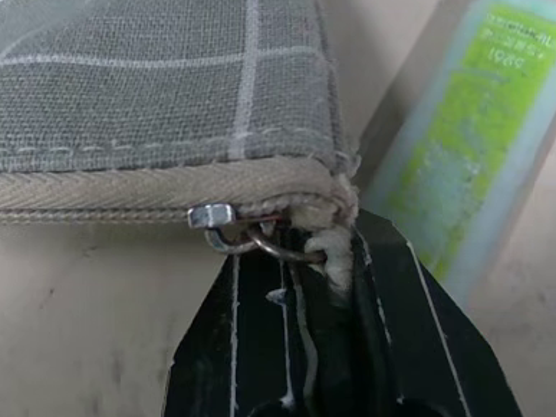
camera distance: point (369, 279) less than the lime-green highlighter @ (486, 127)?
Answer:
Yes.
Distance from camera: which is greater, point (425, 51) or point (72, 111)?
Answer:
Point (425, 51).
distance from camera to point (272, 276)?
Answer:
70 millimetres.
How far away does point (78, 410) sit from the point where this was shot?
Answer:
115 millimetres.
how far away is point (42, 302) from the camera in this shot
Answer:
123 millimetres.
